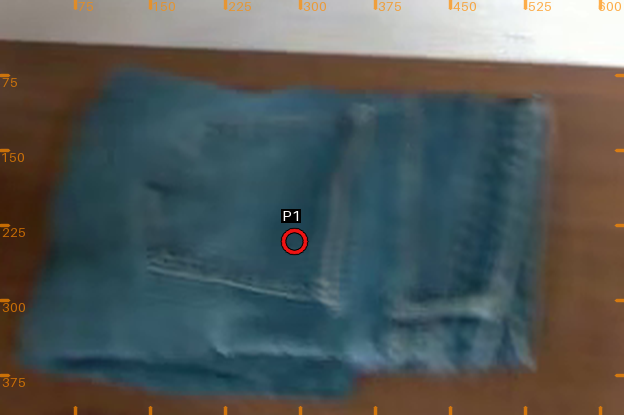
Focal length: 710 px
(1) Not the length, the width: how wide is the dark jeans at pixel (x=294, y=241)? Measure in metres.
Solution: 0.217
